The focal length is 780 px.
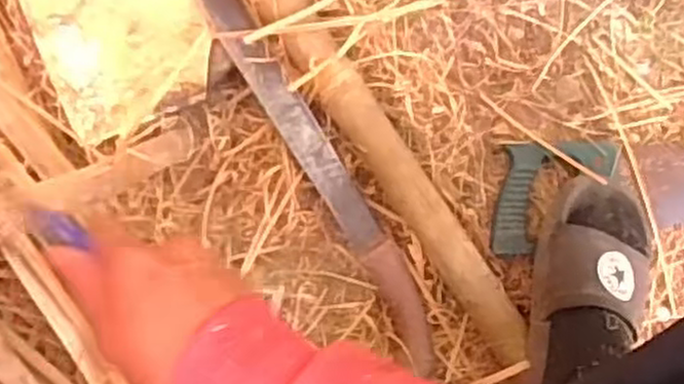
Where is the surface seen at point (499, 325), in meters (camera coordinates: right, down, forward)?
(0.138, 0.117, 0.663)

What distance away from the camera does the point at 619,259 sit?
0.627 metres

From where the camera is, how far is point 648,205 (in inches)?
26.72

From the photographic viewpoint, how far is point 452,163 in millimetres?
697

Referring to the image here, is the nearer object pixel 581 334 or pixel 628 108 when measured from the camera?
pixel 581 334

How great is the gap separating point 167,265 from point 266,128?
32.7 centimetres

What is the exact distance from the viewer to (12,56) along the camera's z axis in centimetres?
73.6

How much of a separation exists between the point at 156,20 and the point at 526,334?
0.414 m

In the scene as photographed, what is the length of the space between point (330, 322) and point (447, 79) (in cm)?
24.5

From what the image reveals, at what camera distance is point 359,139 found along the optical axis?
0.681 metres

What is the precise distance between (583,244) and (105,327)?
1.229 feet

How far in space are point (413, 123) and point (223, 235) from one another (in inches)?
7.58

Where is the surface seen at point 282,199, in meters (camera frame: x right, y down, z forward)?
(-0.048, 0.007, 0.704)

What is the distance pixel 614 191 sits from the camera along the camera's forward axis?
655 mm

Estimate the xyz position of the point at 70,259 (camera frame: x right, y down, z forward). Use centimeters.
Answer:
(-13.4, 3.5, 42.9)

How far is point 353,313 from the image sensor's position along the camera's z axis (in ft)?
2.310

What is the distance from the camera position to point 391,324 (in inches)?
26.89

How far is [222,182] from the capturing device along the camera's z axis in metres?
0.718

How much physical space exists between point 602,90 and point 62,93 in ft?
1.551

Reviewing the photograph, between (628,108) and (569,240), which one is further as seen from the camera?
(628,108)
